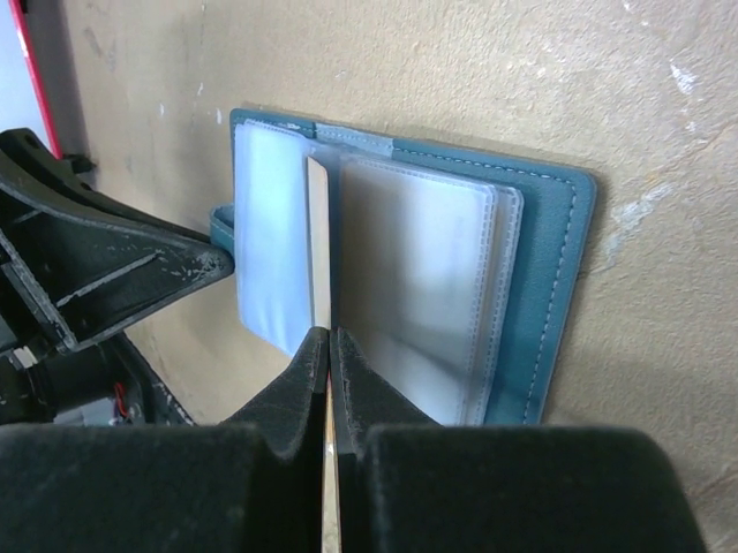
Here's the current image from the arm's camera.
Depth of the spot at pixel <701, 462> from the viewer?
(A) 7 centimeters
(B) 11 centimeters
B

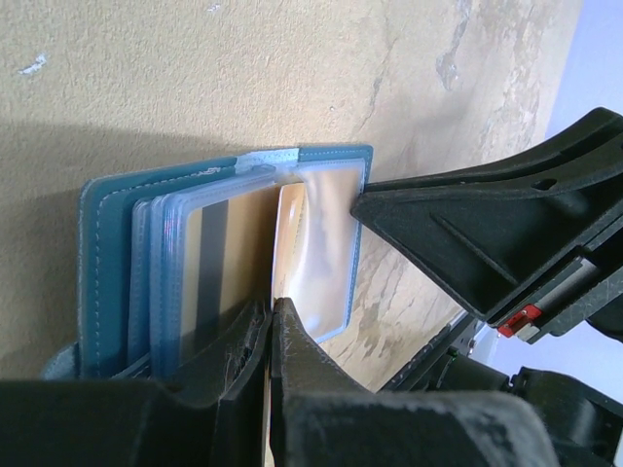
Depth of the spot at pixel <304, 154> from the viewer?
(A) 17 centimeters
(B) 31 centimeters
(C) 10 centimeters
A

